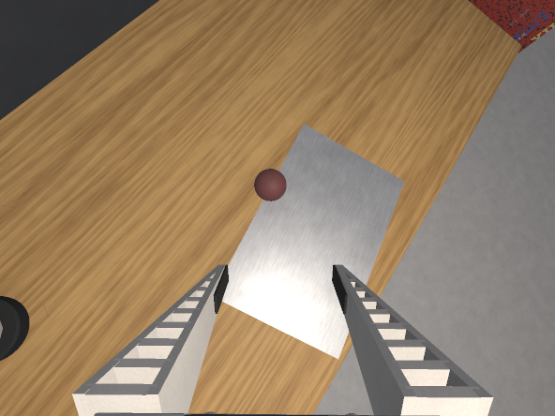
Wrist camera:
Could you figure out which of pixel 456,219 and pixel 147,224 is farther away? pixel 456,219
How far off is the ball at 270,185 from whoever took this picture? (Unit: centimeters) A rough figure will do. 43
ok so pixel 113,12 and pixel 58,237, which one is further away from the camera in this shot pixel 113,12
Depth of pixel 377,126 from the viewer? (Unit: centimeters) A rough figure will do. 57
